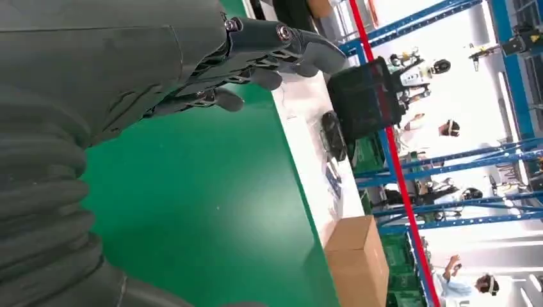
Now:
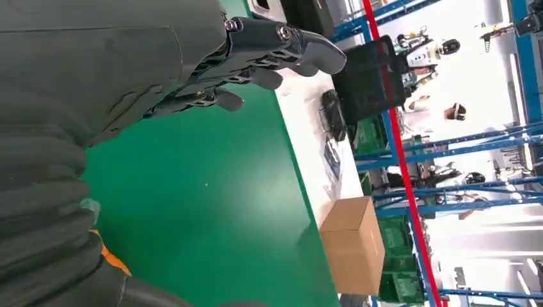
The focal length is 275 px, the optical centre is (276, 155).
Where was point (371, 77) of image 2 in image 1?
[367, 96]
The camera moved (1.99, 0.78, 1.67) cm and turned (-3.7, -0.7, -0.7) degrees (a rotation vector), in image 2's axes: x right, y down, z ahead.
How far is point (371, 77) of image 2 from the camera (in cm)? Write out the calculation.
Match in image 1: (367, 96)
Lens distortion: small
Corrected for the turn = (367, 96) rotated by (3.7, 0.7, 0.7) degrees = (373, 78)
Disparity in x = 373 - 371 = 2 px, too small to triangulate
Depth ≈ 189.0 cm
